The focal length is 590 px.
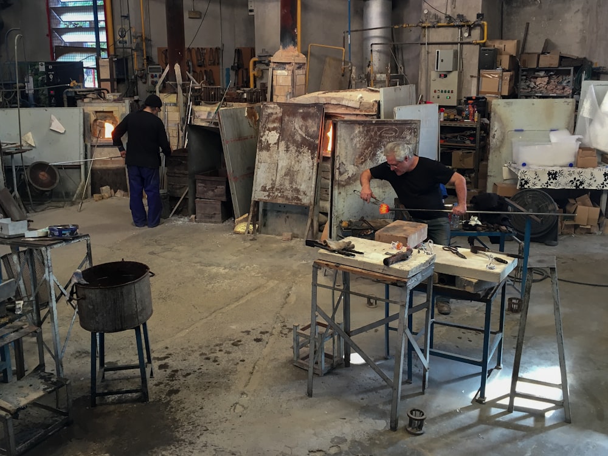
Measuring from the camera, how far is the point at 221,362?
4.41 metres

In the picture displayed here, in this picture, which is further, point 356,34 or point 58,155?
point 356,34

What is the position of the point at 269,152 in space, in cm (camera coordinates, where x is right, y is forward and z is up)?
(-44, 748, 96)

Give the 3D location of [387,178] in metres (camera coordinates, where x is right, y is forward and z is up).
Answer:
(0.74, 5.22, 0.44)

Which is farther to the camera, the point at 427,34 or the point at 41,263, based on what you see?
the point at 427,34

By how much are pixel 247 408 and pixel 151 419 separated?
0.60 metres

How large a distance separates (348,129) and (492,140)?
2.82m

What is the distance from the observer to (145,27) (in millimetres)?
13312

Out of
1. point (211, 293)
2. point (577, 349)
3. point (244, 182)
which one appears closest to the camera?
point (577, 349)

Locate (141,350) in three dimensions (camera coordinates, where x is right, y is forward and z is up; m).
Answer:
(-1.06, 3.86, -0.80)

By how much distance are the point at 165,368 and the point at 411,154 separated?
103 inches

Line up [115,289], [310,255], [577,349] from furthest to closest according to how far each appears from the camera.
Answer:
1. [310,255]
2. [577,349]
3. [115,289]

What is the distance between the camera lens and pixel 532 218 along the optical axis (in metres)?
6.05

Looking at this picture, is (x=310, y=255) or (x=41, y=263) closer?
(x=41, y=263)

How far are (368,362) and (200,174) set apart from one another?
5257 millimetres

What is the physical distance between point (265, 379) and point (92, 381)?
1152 mm

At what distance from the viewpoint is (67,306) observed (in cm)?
552

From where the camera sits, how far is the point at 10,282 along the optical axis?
3.77 m

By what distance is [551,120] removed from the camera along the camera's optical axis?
8.07 meters

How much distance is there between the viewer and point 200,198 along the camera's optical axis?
826cm

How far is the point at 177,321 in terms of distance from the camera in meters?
5.15

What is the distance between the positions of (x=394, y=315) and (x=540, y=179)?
4.49m

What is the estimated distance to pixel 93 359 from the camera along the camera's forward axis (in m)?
3.79
